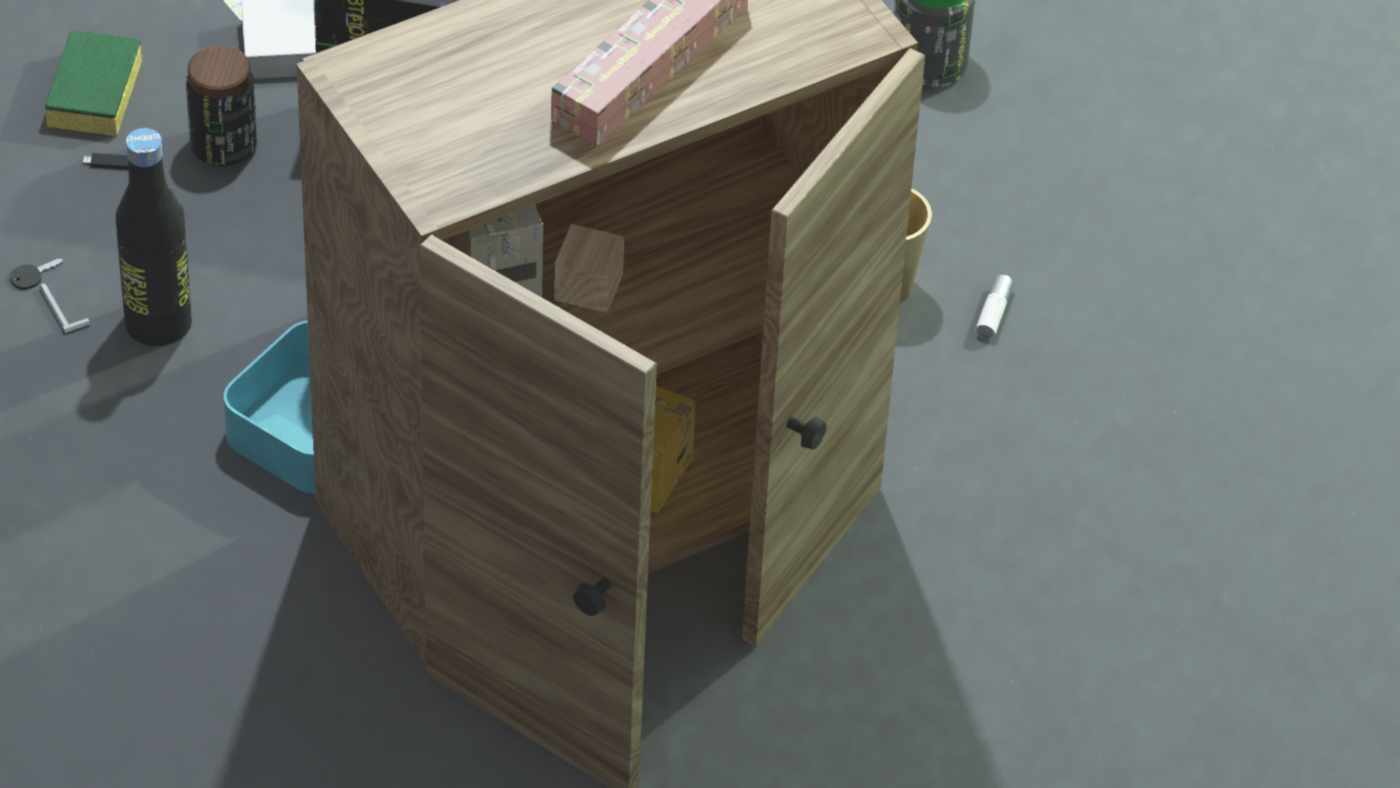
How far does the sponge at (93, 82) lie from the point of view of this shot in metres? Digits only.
4.23

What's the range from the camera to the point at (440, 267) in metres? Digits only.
3.42

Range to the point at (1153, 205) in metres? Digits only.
4.21

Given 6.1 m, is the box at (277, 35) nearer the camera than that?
Yes.

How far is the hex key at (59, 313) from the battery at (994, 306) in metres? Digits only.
0.84

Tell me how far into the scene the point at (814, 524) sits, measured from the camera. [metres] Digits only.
3.84

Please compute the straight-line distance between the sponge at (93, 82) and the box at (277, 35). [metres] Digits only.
0.18

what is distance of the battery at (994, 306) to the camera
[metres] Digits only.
4.09

